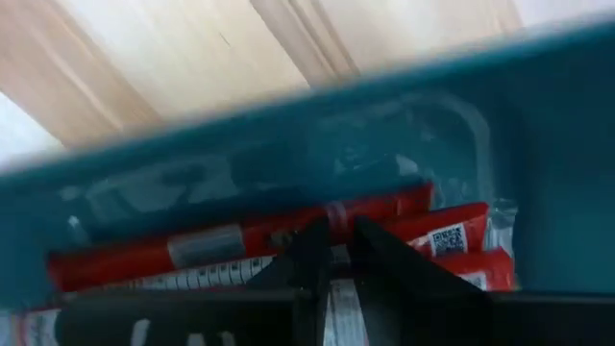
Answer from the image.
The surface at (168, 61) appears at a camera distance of 4 inches.
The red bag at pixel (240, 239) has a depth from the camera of 4 inches.
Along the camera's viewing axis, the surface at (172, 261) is 4 inches out.
